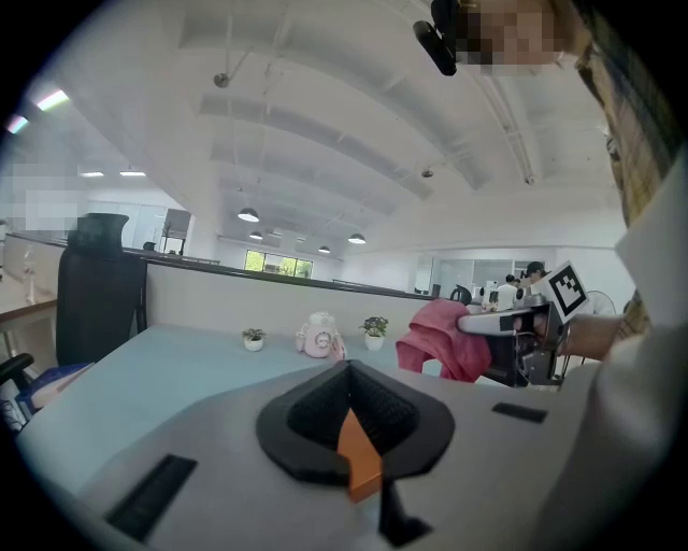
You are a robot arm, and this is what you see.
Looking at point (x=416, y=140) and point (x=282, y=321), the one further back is point (x=416, y=140).
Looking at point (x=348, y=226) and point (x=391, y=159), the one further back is point (x=348, y=226).
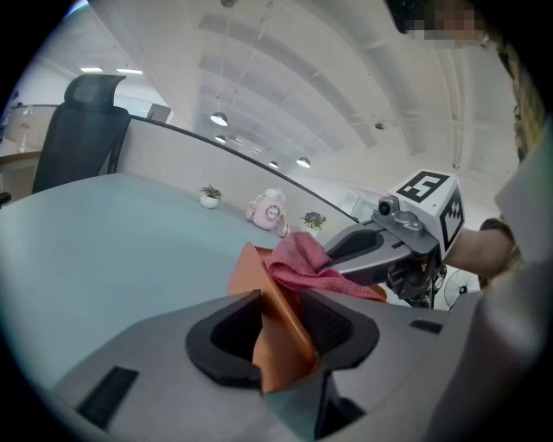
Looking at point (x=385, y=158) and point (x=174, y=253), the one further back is point (x=385, y=158).
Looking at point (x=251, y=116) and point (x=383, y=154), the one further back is point (x=251, y=116).
